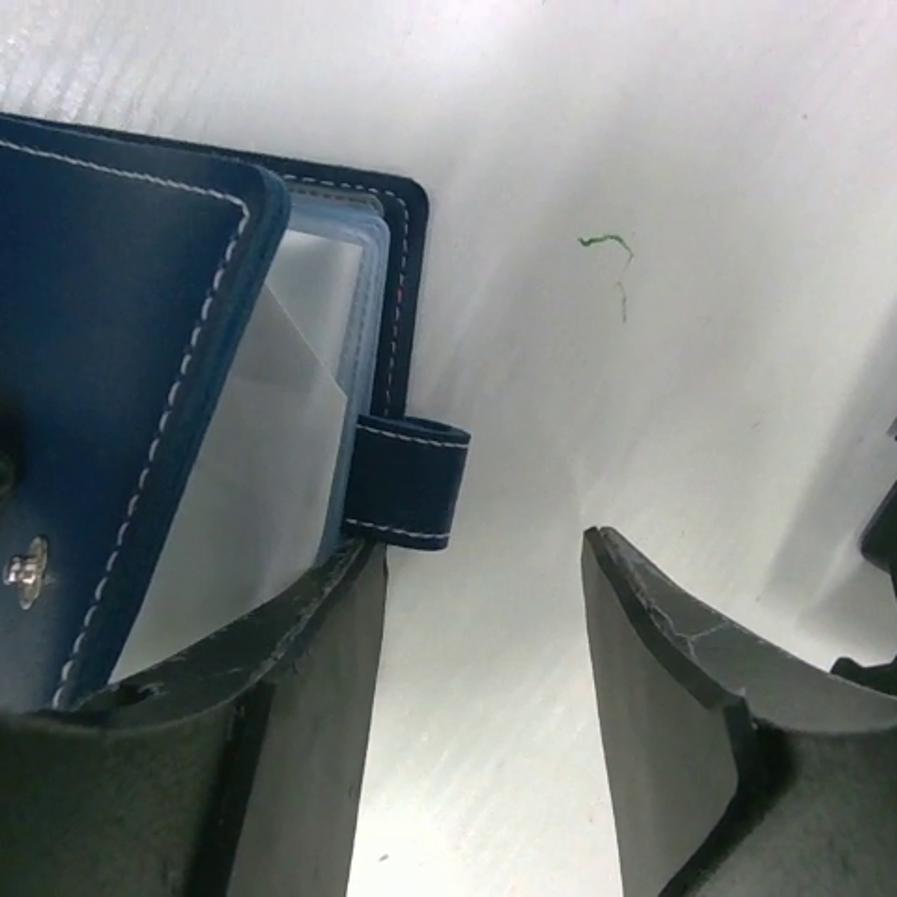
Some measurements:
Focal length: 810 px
**How far across, left or right, is the wallet seen at [165, 281] from the jaws in metres? A rough figure will do.**
0.03 m to the left.

**Estimate how far from the lens the wallet seen at [165, 281] is. [metres] A rough figure will do.**
About 0.09 m.

